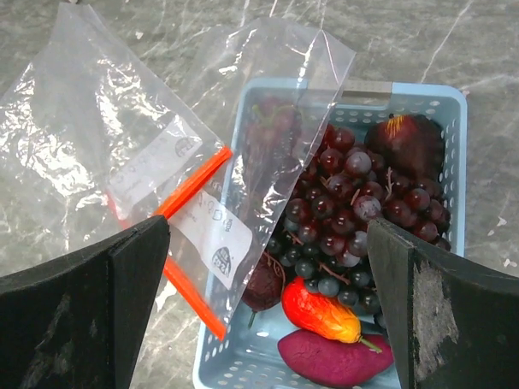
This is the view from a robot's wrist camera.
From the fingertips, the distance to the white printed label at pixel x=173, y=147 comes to 23.7 cm.
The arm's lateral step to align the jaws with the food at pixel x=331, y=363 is 4.9 cm to the right.
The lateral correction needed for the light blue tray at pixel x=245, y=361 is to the left.
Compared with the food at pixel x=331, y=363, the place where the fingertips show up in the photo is higher.
